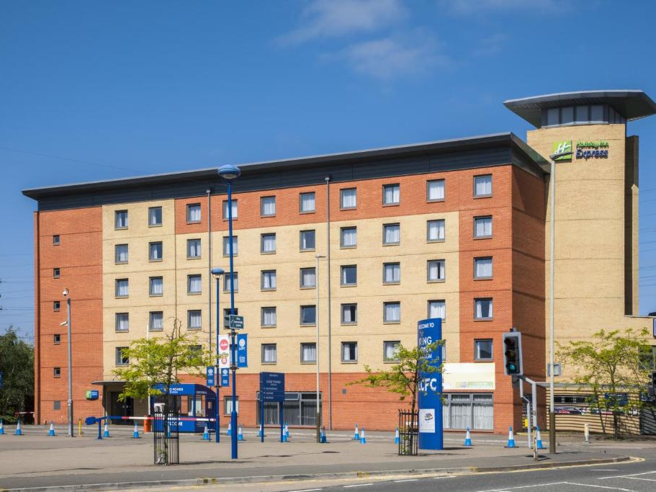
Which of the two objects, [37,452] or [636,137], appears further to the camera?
[636,137]

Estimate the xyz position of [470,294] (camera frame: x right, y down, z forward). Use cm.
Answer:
(920, 311, 6201)

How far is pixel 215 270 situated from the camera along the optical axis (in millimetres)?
53774

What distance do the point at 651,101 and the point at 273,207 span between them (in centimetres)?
2786

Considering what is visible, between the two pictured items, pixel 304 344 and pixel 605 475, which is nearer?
pixel 605 475

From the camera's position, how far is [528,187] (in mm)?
64579

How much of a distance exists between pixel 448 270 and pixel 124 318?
86.2 ft

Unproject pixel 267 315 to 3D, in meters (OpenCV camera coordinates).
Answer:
(-4.33, 4.95, 69.00)

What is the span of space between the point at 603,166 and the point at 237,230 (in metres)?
26.2

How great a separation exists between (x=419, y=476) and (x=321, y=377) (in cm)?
4187

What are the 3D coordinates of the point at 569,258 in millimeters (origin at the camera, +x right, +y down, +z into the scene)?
(16631, 844, 66163)

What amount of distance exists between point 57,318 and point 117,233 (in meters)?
8.42

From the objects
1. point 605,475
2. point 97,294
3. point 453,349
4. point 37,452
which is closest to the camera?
point 605,475

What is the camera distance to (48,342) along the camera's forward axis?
7623cm

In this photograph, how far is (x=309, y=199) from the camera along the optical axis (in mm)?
68086

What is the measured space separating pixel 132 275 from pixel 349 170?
761 inches

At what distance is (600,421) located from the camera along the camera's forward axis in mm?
61962

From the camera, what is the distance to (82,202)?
76.0 meters

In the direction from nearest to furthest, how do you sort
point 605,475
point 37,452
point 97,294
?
point 605,475
point 37,452
point 97,294

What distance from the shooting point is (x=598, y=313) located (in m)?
65.0

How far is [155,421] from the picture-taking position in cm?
2732

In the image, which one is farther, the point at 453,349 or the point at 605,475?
the point at 453,349

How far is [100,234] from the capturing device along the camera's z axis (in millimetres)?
74988
